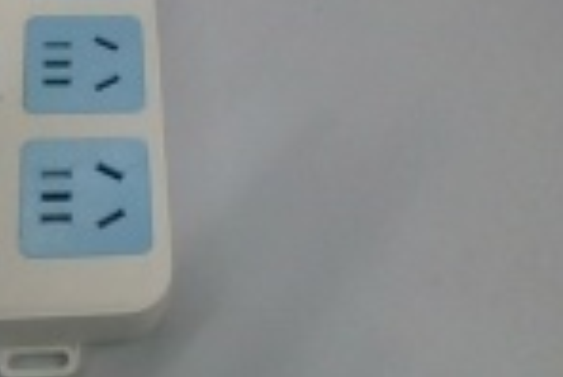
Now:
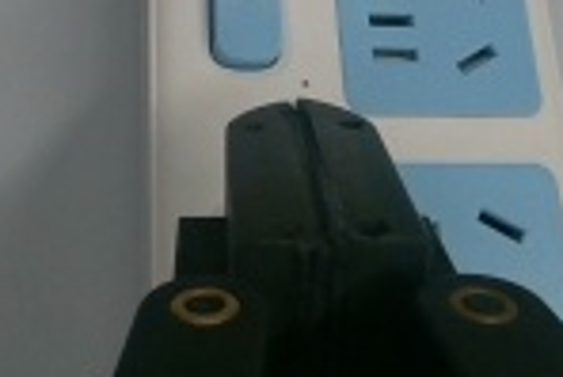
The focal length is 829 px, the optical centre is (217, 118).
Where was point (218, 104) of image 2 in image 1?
out of view
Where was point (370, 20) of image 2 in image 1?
out of view
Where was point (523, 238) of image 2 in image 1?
[117, 49]
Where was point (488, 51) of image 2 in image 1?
out of view
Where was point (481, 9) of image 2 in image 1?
out of view
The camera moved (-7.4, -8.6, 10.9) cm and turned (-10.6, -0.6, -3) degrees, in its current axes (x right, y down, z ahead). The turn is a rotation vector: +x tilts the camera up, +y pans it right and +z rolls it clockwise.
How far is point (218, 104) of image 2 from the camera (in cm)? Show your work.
Same point in image 1: out of view, so can't triangulate
Depth ≈ 13.2 cm
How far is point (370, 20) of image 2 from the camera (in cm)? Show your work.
Same point in image 1: out of view, so can't triangulate
Depth ≈ 14.0 cm
